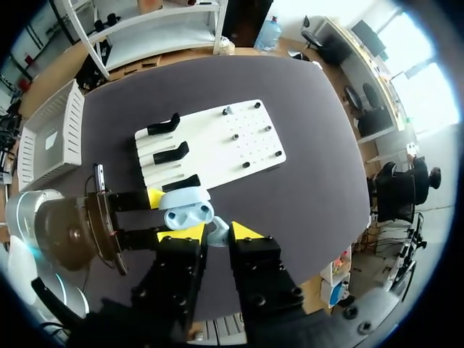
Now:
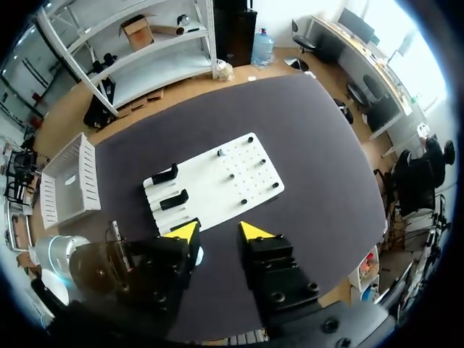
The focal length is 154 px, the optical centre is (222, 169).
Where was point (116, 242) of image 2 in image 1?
[99, 193]
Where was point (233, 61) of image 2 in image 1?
[237, 41]
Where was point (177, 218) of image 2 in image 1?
[170, 176]
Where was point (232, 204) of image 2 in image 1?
[233, 166]
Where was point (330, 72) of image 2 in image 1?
[330, 72]
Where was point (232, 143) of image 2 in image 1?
[238, 105]
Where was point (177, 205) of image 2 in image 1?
[172, 160]
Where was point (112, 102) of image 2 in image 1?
[105, 64]
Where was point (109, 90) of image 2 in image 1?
[104, 52]
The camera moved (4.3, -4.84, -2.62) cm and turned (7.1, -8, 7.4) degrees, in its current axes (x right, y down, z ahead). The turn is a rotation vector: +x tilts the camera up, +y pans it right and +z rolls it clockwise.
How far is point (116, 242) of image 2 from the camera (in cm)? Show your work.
In image 1: (99, 193)
Lens distortion: too large to triangulate
Estimated depth: about 16.5 cm
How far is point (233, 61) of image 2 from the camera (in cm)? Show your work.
In image 1: (237, 41)
Lens distortion: too large to triangulate
Estimated depth: about 138.5 cm
